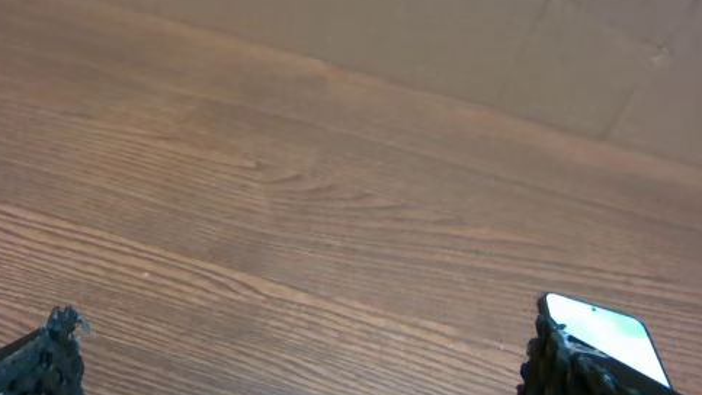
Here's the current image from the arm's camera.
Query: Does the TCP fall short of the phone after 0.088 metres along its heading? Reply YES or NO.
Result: YES
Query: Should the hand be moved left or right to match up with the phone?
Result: For the phone, it's right.
